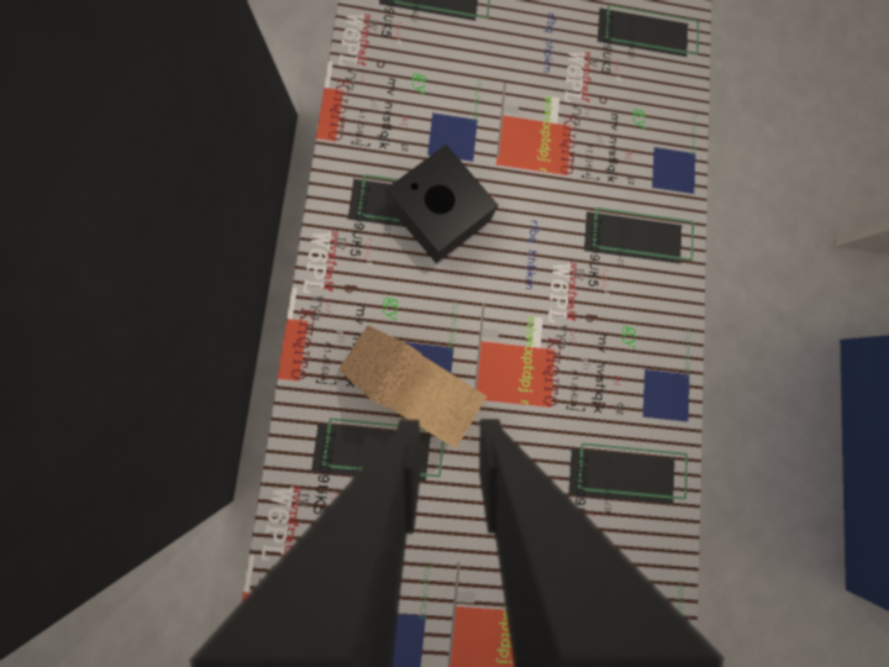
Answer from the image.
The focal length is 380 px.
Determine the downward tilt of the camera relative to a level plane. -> 82°
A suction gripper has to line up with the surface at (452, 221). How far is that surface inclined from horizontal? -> 0°
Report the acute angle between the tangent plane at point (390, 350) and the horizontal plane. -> 56°
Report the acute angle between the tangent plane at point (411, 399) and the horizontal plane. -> 0°
